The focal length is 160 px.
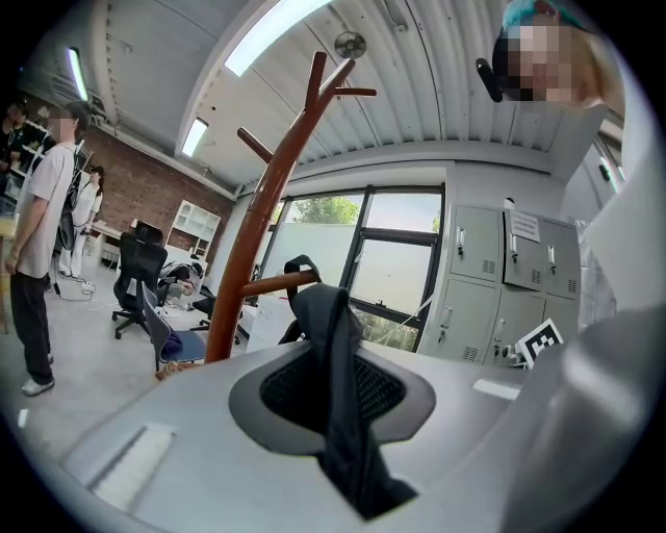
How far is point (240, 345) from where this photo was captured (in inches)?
73.60

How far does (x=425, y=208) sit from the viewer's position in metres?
1.613

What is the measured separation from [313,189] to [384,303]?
7.068 ft

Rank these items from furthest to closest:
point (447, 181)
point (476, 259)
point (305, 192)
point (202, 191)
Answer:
1. point (202, 191)
2. point (305, 192)
3. point (447, 181)
4. point (476, 259)

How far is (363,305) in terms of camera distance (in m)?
1.682

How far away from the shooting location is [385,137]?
4.999ft

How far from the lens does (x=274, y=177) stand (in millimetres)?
173

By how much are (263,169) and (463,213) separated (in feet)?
10.920

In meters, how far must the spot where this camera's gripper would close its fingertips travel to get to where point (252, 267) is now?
0.122

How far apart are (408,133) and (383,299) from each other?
6.191ft

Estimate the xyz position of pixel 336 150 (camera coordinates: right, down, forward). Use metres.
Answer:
(0.102, -1.611, 1.942)

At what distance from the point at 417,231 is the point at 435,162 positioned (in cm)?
79.9

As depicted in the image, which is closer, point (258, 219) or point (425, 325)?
point (258, 219)

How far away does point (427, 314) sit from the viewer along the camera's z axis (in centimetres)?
129.7

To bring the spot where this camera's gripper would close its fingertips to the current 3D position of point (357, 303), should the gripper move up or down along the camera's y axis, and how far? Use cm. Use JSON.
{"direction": "down", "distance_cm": 39.6}

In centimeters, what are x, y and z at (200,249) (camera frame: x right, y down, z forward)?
(-329.4, -36.8, 333.6)

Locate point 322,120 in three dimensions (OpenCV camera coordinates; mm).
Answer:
(-88, -1722, 1489)

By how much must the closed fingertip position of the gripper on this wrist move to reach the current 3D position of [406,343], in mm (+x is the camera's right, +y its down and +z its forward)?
(764, 745, 1276)

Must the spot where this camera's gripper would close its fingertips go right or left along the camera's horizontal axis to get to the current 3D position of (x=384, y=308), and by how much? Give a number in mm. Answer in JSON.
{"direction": "right", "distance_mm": 567}

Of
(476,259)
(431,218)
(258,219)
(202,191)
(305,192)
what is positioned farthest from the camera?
(202,191)

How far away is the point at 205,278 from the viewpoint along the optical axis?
3.504m

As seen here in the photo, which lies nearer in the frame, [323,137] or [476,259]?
[476,259]

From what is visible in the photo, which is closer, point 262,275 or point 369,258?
point 369,258

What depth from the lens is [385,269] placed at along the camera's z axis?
1.662 meters

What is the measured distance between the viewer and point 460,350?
594 millimetres

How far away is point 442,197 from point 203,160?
4582 mm

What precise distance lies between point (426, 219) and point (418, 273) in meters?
0.644
